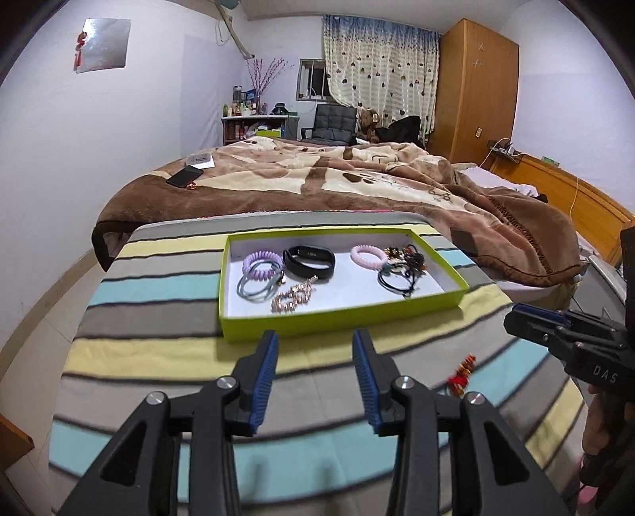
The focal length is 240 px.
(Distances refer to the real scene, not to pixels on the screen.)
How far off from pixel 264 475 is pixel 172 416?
105mm

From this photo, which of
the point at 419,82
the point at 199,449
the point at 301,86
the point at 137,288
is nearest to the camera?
the point at 199,449

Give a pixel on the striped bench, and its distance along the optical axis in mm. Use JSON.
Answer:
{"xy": [159, 318], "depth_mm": 217}

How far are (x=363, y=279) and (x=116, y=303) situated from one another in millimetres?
310

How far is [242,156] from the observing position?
1.019 m

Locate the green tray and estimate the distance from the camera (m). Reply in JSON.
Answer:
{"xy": [341, 316], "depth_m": 0.218}

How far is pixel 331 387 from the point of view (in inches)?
7.23

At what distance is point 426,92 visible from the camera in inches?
71.93

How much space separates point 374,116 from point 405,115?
0.386m

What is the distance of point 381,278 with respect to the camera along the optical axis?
0.296 meters

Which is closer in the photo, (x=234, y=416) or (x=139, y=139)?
(x=234, y=416)

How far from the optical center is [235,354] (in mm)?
199

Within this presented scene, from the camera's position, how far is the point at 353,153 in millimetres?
1234

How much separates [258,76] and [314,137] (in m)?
1.066

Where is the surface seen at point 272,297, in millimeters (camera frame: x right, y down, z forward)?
(-45, 27, 261)

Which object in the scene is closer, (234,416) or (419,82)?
(234,416)

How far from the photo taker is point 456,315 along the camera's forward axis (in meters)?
0.261

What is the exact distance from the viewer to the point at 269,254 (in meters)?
0.314

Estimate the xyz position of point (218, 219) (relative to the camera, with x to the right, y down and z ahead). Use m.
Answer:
(-0.169, -0.094, 0.402)
